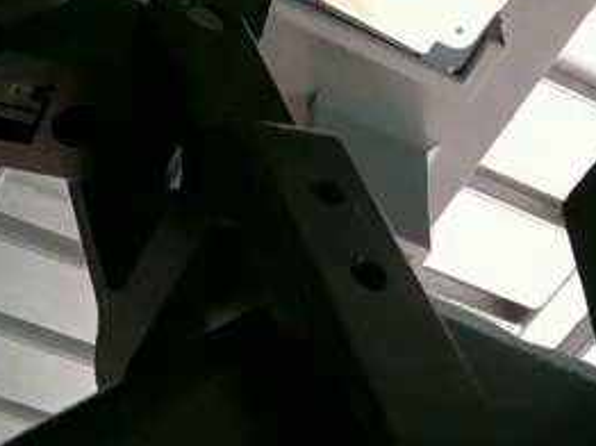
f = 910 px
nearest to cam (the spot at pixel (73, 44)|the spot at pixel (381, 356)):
The spot at pixel (381, 356)
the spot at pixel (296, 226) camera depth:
0.080 m
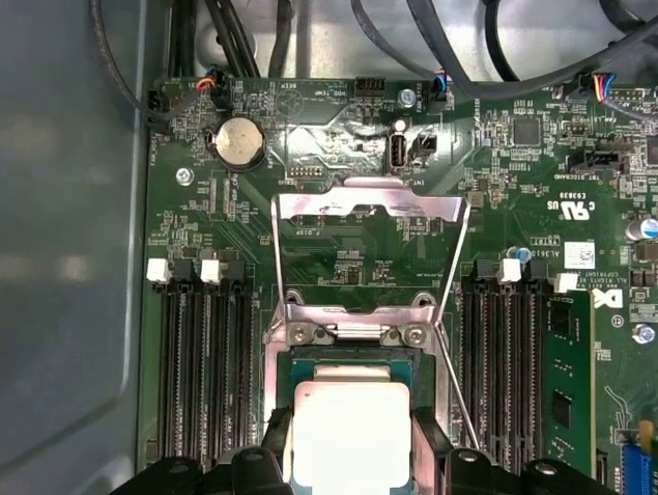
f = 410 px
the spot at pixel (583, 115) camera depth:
0.177 m
